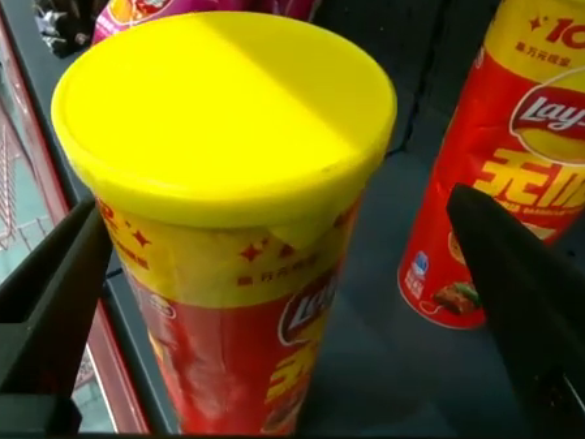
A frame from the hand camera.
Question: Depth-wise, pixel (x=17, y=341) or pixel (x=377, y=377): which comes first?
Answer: Pixel (x=17, y=341).

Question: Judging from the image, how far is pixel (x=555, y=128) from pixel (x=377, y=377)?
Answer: Roughly 16.6 centimetres.

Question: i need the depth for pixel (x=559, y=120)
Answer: Roughly 17.4 centimetres.

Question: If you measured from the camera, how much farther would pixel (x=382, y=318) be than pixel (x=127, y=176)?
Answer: Roughly 22.5 centimetres.

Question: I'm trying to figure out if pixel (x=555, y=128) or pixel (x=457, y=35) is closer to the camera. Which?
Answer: Pixel (x=555, y=128).

